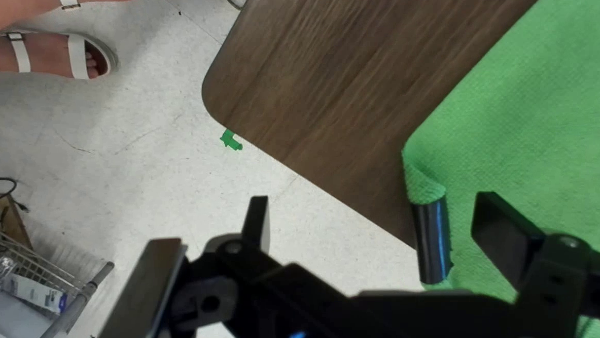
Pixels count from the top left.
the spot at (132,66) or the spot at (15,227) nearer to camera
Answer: spot at (132,66)
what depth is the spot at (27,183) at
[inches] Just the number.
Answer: 44
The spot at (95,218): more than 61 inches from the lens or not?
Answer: no
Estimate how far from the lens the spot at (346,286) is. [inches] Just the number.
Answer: 46
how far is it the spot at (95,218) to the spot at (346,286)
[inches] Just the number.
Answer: 31
